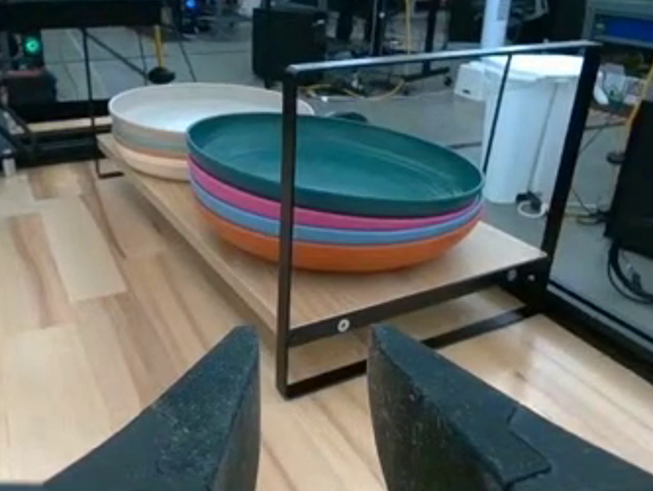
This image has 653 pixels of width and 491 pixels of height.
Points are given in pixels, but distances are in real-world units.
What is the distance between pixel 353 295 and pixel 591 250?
226.4 centimetres

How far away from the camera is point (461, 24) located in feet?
16.246

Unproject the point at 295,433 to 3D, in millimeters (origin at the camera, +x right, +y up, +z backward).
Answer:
(-17, -96, -328)

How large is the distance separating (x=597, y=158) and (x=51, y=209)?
301.0 cm

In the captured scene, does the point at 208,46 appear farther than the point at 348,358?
Yes

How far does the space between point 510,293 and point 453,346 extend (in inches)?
3.10

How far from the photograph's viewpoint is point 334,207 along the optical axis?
345 millimetres

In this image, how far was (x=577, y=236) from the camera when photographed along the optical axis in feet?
8.272

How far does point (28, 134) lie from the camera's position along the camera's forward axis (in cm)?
68.5

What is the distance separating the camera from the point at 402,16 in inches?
184.92

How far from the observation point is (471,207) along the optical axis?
387 mm

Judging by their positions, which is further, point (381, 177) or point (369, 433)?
point (381, 177)

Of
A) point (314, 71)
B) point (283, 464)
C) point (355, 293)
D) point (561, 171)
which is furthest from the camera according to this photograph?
point (561, 171)

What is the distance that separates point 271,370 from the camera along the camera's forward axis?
1.219ft

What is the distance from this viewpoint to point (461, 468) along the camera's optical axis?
70mm

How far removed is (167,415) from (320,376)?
302mm

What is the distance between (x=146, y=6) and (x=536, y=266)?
0.984 m

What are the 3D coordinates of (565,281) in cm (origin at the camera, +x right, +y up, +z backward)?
(15.9, -2.4, -44.4)

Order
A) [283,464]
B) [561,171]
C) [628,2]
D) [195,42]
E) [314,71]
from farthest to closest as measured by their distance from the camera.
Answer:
[195,42]
[628,2]
[561,171]
[283,464]
[314,71]

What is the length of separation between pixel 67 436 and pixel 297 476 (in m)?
0.118

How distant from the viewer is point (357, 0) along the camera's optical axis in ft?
15.215

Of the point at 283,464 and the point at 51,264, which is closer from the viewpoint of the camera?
the point at 283,464

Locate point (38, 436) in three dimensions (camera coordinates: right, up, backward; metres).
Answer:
(-0.146, -0.097, -0.309)
